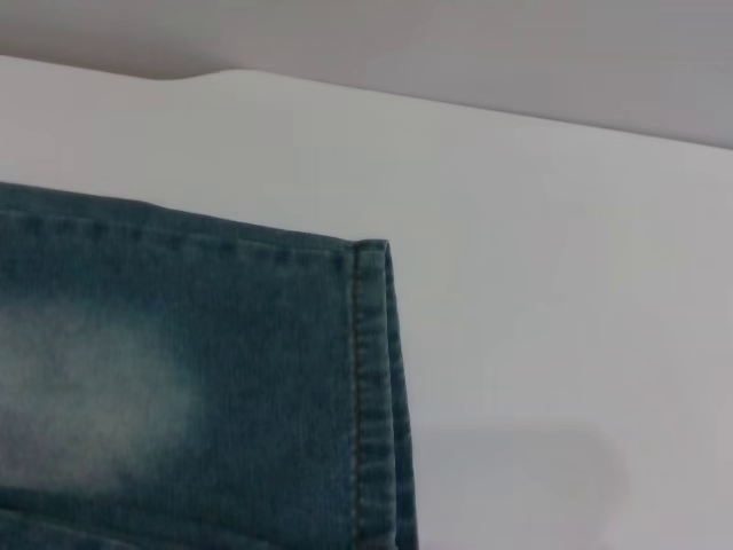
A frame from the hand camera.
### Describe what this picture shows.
A piece of blue denim clothing with a faded patch and a stitched hem lies on a plain white surface, with a greyish area behind it.

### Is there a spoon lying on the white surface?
No, there is no spoon on the white surface.

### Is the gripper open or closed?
I can't tell, because the gripper's fingers aren't visible in the photo.

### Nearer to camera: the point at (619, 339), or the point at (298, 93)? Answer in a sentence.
Between the point at (619, 339) and the point at (298, 93), the one closer to the camera is the point at (619, 339).

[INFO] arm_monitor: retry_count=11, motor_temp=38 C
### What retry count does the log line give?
11 retries

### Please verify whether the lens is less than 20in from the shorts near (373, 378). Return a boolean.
True

